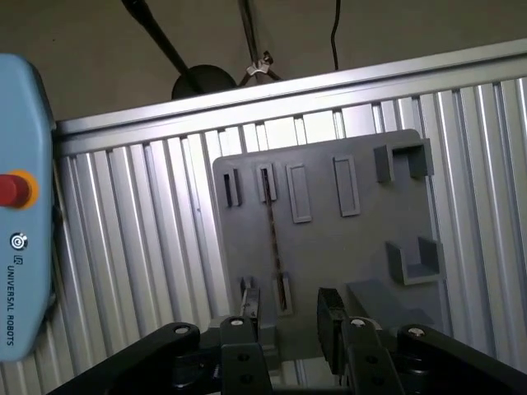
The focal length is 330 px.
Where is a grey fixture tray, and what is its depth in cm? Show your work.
Pixel: (350, 201)
Edges: (225, 263), (431, 232)
Size in the image = sqrt((431 - 225)^2 + (263 - 232)^2) = 208 px
Real size ≈ 20.8 cm
Depth = focal length * real size / size in the image = 330 * 20.8 / 208 = 33.0 cm
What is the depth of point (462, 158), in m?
0.324
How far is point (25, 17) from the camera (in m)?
1.133
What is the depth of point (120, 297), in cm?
34.2
